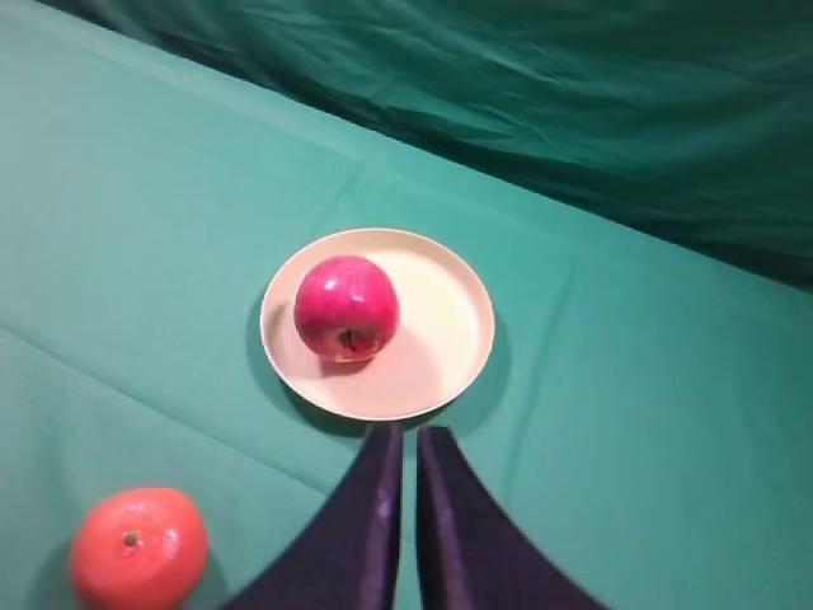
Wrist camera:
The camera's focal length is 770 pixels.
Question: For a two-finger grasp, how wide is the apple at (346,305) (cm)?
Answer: 6.6 cm

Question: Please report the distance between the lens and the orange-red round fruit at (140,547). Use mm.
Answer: 377 mm

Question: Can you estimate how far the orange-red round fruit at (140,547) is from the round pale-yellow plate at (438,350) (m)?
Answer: 0.246 m

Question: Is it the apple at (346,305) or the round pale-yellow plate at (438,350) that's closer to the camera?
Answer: the apple

